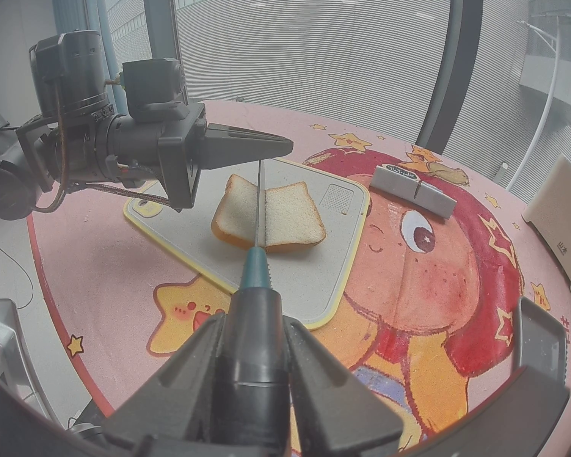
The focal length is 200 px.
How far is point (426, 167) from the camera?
320mm

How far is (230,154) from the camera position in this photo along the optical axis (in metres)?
0.140

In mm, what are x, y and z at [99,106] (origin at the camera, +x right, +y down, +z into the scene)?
(-131, -87, 87)

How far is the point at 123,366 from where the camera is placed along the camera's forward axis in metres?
0.094

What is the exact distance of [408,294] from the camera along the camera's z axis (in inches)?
6.28

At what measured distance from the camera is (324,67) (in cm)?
66.5

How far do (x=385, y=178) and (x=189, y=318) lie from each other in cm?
26.2

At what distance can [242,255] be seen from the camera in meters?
0.166

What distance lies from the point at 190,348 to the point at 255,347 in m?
0.023

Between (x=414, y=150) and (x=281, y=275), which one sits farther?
(x=414, y=150)

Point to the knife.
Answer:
[254, 272]

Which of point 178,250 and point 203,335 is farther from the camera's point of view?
point 178,250

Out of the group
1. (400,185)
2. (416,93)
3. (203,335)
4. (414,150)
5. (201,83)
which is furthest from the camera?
(201,83)

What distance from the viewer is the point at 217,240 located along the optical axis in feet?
0.570

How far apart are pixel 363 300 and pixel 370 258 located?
0.141ft

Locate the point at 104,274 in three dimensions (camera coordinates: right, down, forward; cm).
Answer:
(-16.6, 4.7, 13.5)

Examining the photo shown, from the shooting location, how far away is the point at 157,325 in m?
0.120

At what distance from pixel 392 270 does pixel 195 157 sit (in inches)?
7.55
